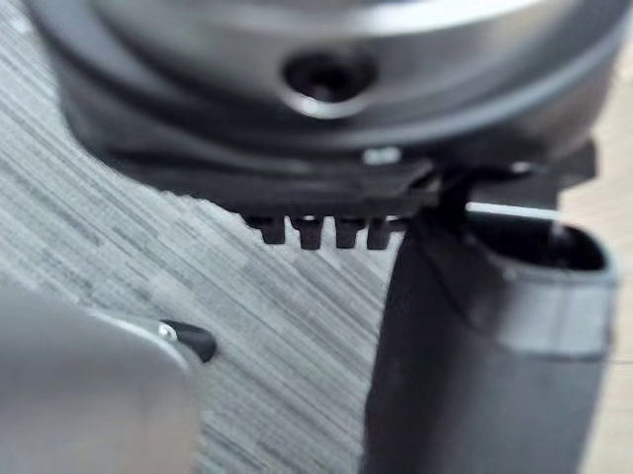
More than 30 inches between the camera and point (112, 262)? Reply YES or NO.
NO
More than 3 inches between the camera and point (309, 237)? Reply YES or NO.
YES
More than 6 inches between the camera and point (367, 441)? Reply YES or NO.
NO
More than 10 inches between the camera and point (75, 166)? Reply YES or NO.
YES
More than 3 inches between the camera and point (294, 117)? Reply YES or NO.
NO
